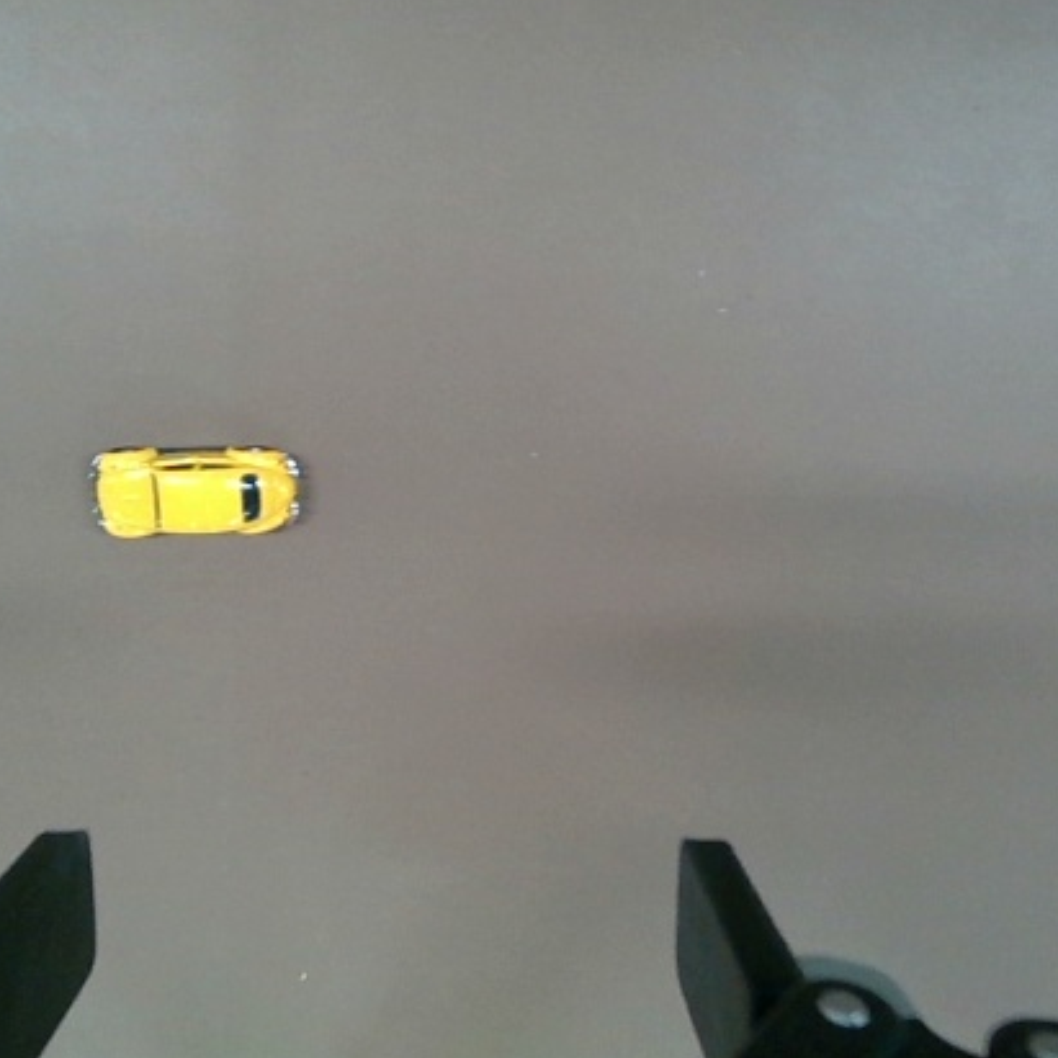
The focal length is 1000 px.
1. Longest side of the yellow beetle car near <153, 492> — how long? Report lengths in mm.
About 107 millimetres
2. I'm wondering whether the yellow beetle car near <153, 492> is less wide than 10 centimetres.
Yes
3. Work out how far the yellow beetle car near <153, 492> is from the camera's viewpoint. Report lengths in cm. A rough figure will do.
About 53 centimetres
